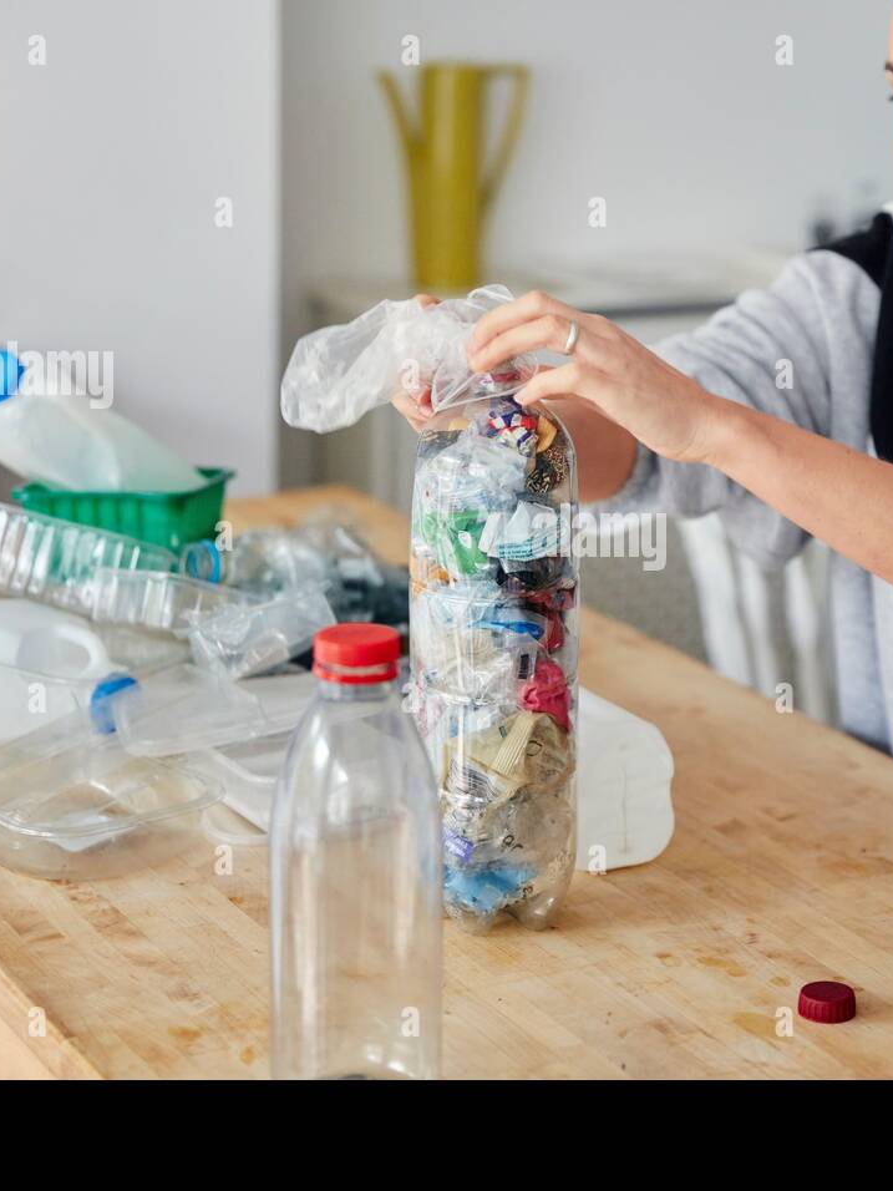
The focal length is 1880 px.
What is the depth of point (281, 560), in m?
1.478
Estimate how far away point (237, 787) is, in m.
1.207
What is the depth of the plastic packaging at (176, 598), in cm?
138.0
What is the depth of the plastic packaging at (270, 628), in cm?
134.5
